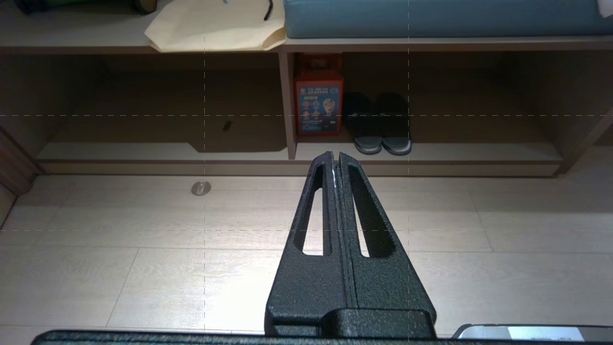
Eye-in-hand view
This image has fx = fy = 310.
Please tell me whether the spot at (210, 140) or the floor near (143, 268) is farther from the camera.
the spot at (210, 140)
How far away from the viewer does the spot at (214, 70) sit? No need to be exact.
approx. 122 centimeters
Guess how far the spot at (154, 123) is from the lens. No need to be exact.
approx. 103 centimeters
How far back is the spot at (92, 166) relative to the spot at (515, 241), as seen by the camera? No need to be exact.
approx. 15 centimeters
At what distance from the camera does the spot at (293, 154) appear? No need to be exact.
approx. 90 centimeters
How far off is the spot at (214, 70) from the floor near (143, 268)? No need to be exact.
approx. 78 centimeters
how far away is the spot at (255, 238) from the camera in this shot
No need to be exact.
approx. 83 centimeters
